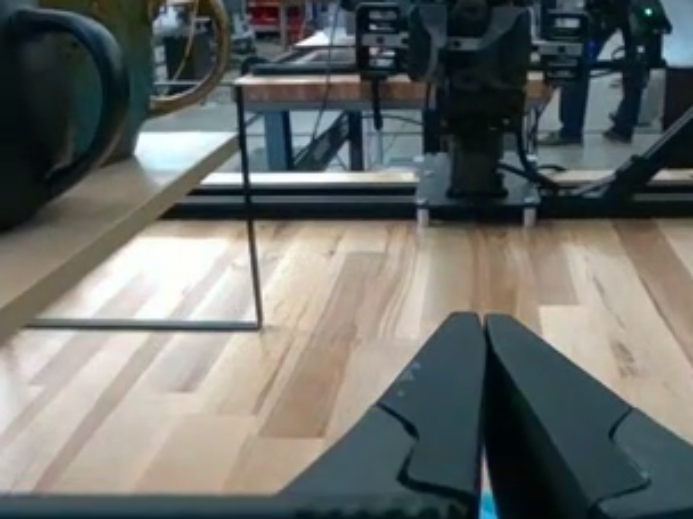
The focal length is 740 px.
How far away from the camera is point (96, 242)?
325 millimetres

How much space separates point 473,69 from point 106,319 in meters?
0.381

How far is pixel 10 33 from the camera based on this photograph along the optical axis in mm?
308

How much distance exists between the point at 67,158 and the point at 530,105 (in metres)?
0.547

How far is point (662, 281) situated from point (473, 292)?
161mm

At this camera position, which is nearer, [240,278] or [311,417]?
[311,417]

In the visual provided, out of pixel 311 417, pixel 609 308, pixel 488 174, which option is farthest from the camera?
pixel 488 174

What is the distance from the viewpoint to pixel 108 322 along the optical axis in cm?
60.0

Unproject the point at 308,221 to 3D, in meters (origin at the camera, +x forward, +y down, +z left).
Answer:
(0.804, -0.041, 0.038)

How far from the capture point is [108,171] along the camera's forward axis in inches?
16.81

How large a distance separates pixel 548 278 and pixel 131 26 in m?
0.386

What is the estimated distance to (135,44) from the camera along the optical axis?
1.351ft

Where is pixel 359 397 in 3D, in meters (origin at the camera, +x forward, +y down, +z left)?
(0.474, 0.087, -0.009)

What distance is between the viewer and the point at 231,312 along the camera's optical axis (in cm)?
59.9

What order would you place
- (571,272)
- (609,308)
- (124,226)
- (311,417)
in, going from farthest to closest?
1. (571,272)
2. (609,308)
3. (311,417)
4. (124,226)

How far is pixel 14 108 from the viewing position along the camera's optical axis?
12.35 inches

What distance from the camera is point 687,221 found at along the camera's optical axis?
2.398 feet

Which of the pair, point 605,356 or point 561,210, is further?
point 561,210

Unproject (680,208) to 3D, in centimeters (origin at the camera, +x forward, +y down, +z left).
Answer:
(74.3, -5.4, -35.2)

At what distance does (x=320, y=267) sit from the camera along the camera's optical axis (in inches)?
26.83

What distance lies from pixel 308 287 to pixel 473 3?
10.95 inches

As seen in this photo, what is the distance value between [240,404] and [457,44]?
1.162 feet

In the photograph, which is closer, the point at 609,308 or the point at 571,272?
the point at 609,308
